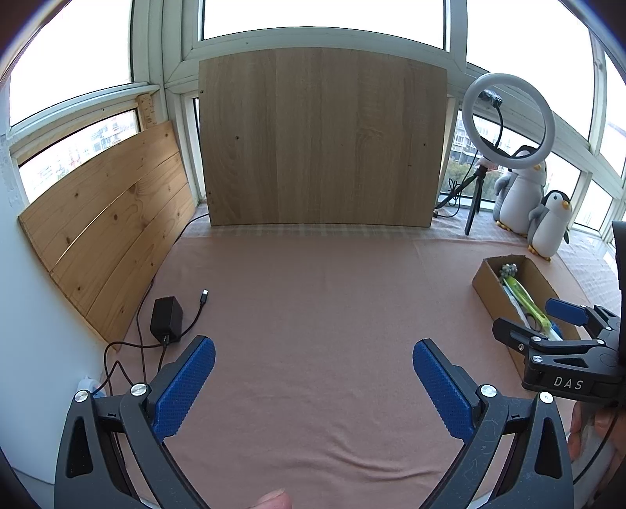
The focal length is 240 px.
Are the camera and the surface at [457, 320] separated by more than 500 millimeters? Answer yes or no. No
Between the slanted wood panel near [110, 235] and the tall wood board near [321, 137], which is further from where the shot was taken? The tall wood board
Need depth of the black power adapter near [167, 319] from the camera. 300 millimeters
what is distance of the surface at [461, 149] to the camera 546 millimeters
